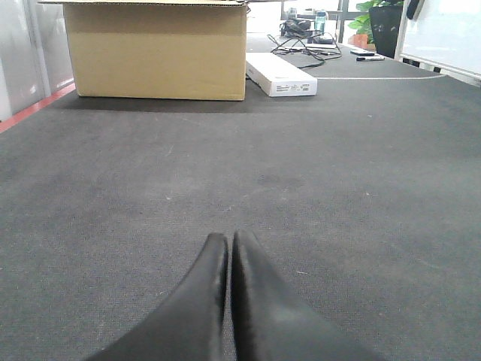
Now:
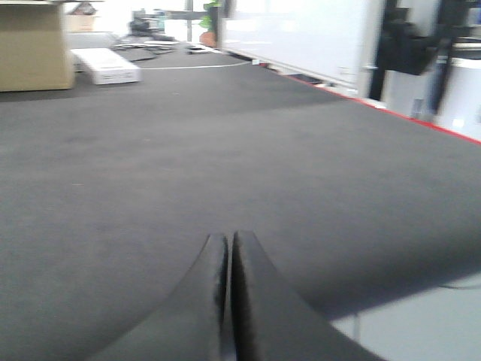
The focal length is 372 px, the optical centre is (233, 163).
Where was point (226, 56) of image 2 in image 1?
[407, 65]
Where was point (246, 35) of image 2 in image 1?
[440, 41]
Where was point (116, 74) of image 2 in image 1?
[292, 85]
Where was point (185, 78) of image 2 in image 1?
[371, 94]
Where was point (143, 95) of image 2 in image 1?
[329, 116]
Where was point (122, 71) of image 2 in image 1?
[299, 82]
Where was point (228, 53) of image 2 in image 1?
[406, 61]
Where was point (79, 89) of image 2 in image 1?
[253, 101]
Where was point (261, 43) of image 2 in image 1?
[465, 52]
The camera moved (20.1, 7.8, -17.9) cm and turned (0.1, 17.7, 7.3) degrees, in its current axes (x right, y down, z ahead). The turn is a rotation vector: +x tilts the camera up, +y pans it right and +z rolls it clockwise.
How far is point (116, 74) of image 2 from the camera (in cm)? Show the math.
Match in image 1: (292, 85)
Lens distortion: small
Without the rotation = (292, 85) rotated by (-0.1, -17.7, -7.3) degrees = (166, 86)
Disparity in x = 166 − 116 = 50 px
Pixels from centre = 166 − 233 = -67 px
Depth = (focal length × move right − pixels from centre × move ahead) ÷ disparity = (372 × 20.1 − (-67) × (-17.9)) ÷ 50 = (7477.2 − 1199.3) ÷ 50 = 6277.9 ÷ 50 = 125.6 cm
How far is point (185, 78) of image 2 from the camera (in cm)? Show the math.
Match in image 1: (371, 94)
Lens distortion: small
Without the rotation = (371, 94) rotated by (-0.1, -17.7, -7.3) degrees = (241, 90)
Disparity in x = 241 − 185 = 56 px
Pixels from centre = 241 − 233 = 8 px
Depth = (focal length × move right − pixels from centre × move ahead) ÷ disparity = (372 × 20.1 − 8 × (-17.9)) ÷ 56 = (7477.2 − (-143.2)) ÷ 56 = 7620.4 ÷ 56 = 136.1 cm
